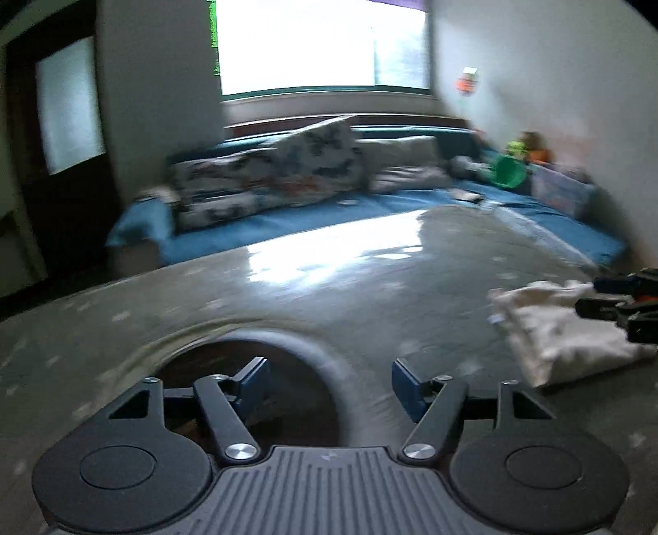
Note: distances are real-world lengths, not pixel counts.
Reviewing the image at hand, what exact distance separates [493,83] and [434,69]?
78.8 cm

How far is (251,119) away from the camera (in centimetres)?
207.9

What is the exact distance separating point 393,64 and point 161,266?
2.65 metres

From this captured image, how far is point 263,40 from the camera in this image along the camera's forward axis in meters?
1.85

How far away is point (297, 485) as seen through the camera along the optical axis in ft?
0.16

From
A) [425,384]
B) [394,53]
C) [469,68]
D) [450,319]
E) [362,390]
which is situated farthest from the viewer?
[394,53]

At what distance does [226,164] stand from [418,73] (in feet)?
7.14

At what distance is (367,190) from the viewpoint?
1.78m

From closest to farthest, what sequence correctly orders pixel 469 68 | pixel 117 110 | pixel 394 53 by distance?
pixel 117 110 < pixel 469 68 < pixel 394 53

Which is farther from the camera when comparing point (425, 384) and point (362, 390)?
point (362, 390)

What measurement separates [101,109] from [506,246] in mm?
2149

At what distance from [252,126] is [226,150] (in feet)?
1.22

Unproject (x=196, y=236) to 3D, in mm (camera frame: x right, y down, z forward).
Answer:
(-642, -248, 1342)

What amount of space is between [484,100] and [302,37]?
63.52 inches

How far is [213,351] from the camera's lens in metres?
0.33

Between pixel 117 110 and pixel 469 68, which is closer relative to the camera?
pixel 117 110

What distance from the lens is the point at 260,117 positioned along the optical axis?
6.860 ft

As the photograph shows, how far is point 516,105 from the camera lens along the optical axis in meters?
1.63

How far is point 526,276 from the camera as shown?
0.42m

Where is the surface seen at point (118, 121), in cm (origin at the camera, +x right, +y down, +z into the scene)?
(-130.5, -102.3, 131.5)

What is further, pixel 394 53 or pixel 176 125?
pixel 394 53

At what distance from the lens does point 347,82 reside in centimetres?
227.0

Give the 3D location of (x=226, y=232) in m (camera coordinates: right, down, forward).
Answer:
(-0.489, -0.264, 1.360)
